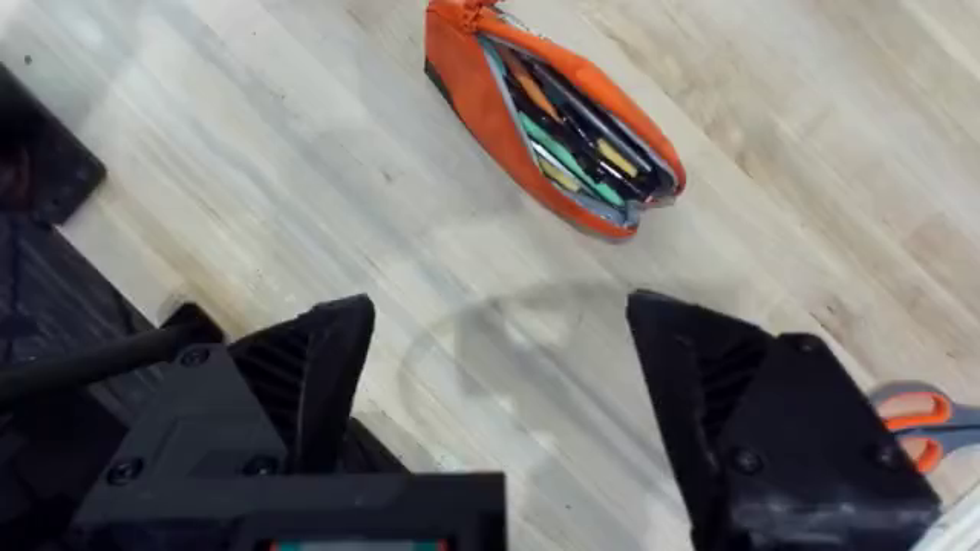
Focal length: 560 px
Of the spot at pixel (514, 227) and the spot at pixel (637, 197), the spot at pixel (637, 197) is higher.
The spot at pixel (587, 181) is 26 mm above the table.
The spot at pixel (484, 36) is 95 mm above the table.
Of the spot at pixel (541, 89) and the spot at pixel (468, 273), the spot at pixel (468, 273) is lower.
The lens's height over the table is 474 mm.
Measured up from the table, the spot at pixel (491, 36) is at 99 mm.
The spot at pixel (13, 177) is 16 mm above the table.
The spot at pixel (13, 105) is 15 mm above the table.
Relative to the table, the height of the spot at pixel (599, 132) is 77 mm.
